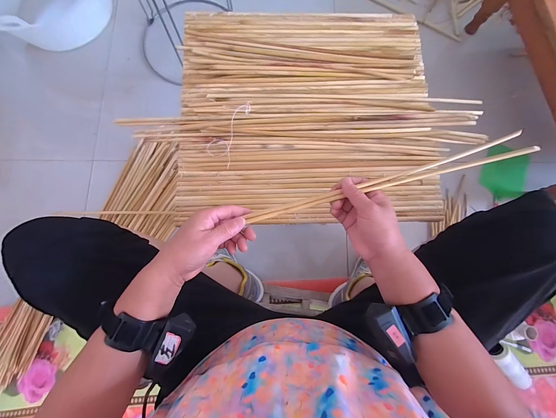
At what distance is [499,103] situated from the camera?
0.895 m

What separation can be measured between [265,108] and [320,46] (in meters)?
0.174

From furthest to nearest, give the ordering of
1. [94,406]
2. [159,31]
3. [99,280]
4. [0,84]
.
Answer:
[0,84], [159,31], [99,280], [94,406]

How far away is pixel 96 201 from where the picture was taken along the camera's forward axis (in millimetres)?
826

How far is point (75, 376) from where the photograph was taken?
10.21 inches

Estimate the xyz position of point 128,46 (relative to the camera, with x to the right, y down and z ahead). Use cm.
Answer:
(-54.6, -59.4, 89.9)

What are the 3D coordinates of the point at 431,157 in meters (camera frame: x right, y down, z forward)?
(0.281, -0.095, 0.459)

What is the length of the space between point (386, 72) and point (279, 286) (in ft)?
1.871

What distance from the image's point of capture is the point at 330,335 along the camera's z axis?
1.150 ft

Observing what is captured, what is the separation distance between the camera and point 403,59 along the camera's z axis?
492 millimetres

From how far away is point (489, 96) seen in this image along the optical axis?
92.2 cm

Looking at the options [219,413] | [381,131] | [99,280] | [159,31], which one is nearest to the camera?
[219,413]

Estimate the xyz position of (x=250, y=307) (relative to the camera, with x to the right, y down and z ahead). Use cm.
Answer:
(-5.4, 19.1, 49.1)

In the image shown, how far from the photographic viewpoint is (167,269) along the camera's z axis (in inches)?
12.03

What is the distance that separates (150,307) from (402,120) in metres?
0.501

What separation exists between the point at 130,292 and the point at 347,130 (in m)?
0.422

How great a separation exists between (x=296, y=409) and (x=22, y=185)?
1.080 metres

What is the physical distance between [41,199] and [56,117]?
1016mm

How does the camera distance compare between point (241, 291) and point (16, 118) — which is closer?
point (241, 291)

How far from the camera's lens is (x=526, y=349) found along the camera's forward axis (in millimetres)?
698

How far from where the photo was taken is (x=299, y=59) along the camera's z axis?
48.7cm

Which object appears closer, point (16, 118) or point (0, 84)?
point (0, 84)

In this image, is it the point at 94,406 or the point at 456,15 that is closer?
the point at 94,406
